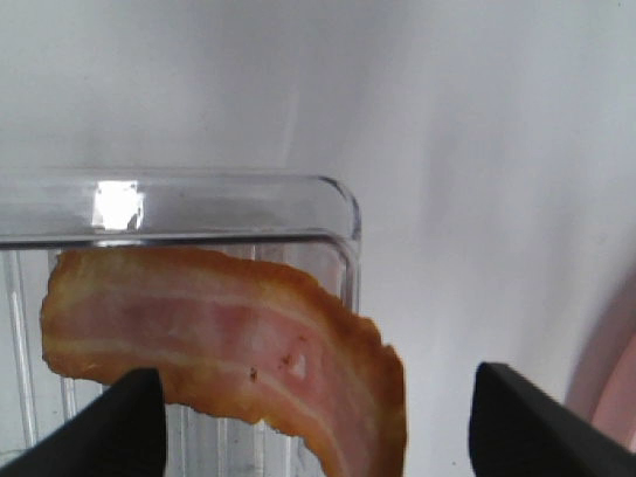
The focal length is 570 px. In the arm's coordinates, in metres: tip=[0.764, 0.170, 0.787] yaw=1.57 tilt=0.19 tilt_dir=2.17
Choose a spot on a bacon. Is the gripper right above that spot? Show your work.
Bacon: at (246, 341)
Where the gripper would land: (299, 359)
Error right in the picture ~ -0.012 m
Error up in the picture ~ -0.002 m
Picture right, in the arm's axes = (cos(yaw), sin(yaw)) = (cos(1.57), sin(1.57)) = (0.001, 1.000)
Picture up, in the arm's axes = (-sin(yaw), cos(yaw)) = (-1.000, 0.001)
Move = error right * picture right + error up * picture up = -0.012 * (0.001, 1.000) + (-0.002) * (-1.000, 0.001) = (0.002, -0.012) m
Target = tip + move = (0.764, 0.170) + (0.002, -0.012) = (0.766, 0.158) m
Distance to move = sqrt(0.002**2 + (-0.012)**2) = 0.012 m
Lined up (within 0.02 m)? 0.012 < 0.02, so yes
